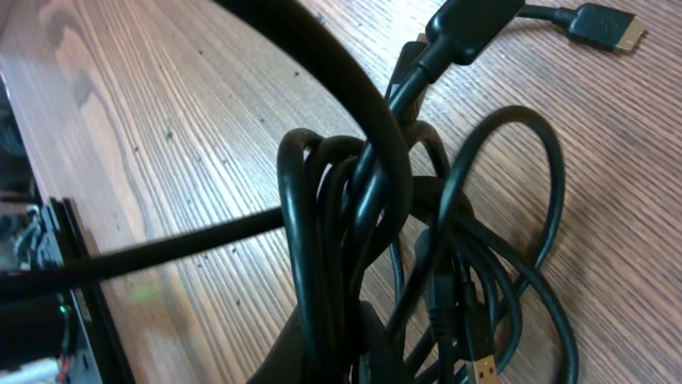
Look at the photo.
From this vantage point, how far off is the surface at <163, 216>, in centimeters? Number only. 31.7
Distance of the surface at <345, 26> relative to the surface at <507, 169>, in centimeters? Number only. 13.7
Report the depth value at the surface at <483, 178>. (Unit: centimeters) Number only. 17.8
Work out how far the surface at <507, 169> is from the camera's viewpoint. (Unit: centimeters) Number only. 17.2
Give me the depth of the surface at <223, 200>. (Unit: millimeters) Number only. 277
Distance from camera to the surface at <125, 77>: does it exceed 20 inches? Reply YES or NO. NO
